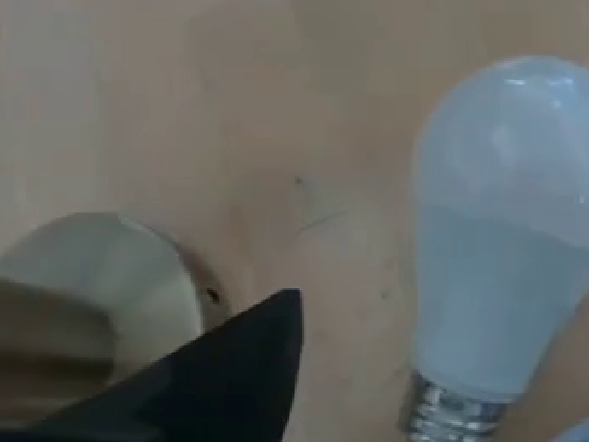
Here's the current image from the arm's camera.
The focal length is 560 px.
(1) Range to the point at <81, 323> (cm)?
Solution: 17.8cm
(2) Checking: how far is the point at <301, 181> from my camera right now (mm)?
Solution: 194mm
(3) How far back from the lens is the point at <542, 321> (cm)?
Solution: 13.1cm
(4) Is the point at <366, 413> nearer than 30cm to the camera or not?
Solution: yes
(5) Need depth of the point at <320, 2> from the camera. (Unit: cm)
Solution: 21.6cm
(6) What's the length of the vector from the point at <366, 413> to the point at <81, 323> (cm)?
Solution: 8.8cm
